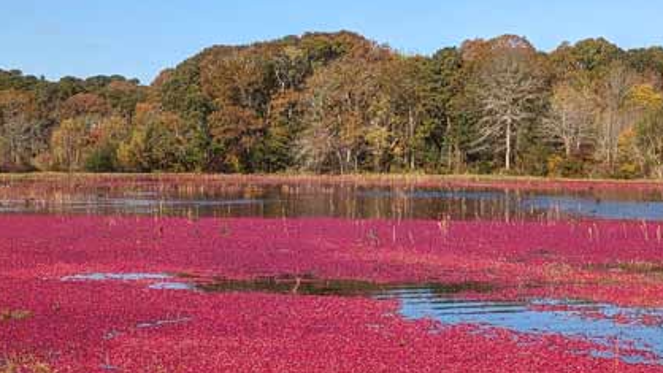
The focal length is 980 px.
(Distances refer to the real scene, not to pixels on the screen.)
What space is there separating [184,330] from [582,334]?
6698 millimetres

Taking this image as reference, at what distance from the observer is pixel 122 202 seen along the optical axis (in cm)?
5638

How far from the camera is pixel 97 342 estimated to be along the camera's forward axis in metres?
15.2

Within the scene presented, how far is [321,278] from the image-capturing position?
23.7 meters

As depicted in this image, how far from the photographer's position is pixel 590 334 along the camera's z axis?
1653cm

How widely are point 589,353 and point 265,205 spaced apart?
41019 mm

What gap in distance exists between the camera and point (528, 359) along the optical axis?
46.6 ft

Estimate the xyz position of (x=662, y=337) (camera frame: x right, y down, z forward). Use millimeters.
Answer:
(5564, 2542, 16390)

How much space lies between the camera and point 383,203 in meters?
56.2

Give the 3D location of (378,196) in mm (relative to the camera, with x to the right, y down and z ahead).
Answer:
(3153, 687, 66221)

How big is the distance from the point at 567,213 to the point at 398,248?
18.6 m

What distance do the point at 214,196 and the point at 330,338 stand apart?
5126 centimetres

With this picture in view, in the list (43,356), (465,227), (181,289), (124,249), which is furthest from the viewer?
(465,227)

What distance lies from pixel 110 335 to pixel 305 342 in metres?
3.18

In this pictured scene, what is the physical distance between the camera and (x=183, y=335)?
15.8 m

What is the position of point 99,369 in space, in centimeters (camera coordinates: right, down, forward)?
(-318, 251, 1339)

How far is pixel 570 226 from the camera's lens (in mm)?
38645

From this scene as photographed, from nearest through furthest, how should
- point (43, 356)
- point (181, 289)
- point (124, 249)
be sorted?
point (43, 356)
point (181, 289)
point (124, 249)

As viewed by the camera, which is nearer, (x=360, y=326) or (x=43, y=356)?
(x=43, y=356)

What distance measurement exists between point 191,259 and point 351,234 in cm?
951

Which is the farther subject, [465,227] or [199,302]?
[465,227]

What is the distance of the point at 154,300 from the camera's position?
63.9ft

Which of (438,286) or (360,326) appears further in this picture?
(438,286)
